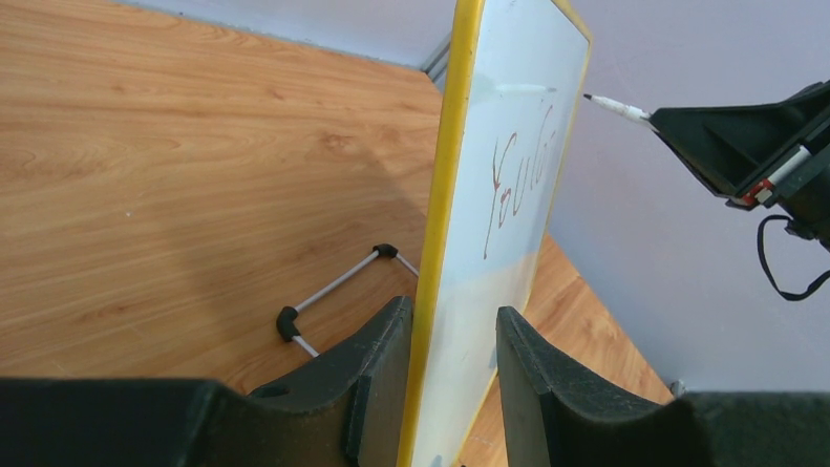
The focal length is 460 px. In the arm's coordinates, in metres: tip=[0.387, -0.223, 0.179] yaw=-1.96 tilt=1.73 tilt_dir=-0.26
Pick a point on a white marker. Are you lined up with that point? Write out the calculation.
White marker: pixel (640, 118)
Going straight down, the gripper lands at: (441, 320)
Offset right in the image: about 0.118 m
Offset up in the image: about 0.223 m
Image right, in the arm's axes = (cos(yaw), sin(yaw)) = (cos(-1.96), sin(-1.96)) = (-0.379, -0.925)
Image up, in the arm's axes = (-sin(yaw), cos(yaw)) = (0.925, -0.379)
Move = offset right * image right + offset up * image up = 0.118 * (-0.379, -0.925) + 0.223 * (0.925, -0.379) = (0.162, -0.194) m
New position = tip + move = (0.387, -0.223) + (0.162, -0.194) = (0.549, -0.417) m
Length of the move = sqrt(0.162^2 + (-0.194)^2) = 0.253 m
Lined up (within 0.02 m)? 0.253 >= 0.02, so no
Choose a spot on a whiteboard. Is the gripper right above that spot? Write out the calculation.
Whiteboard: pixel (520, 39)
Going straight down, the gripper lands at: (441, 320)
Offset right in the image: about -0.026 m (measured in the arm's xy plane; from this camera angle, the point appears right of the landing spot)
Offset up in the image: about 0.066 m
Image right, in the arm's axes = (cos(yaw), sin(yaw)) = (cos(-1.96), sin(-1.96)) = (-0.379, -0.925)
Image up, in the arm's axes = (-sin(yaw), cos(yaw)) = (0.925, -0.379)
Move = offset right * image right + offset up * image up = -0.026 * (-0.379, -0.925) + 0.066 * (0.925, -0.379) = (0.071, -0.001) m
New position = tip + move = (0.387, -0.223) + (0.071, -0.001) = (0.458, -0.224) m
Length of the move = sqrt(0.071^2 + (-0.001)^2) = 0.071 m
Lined up (within 0.02 m)? 0.071 >= 0.02, so no
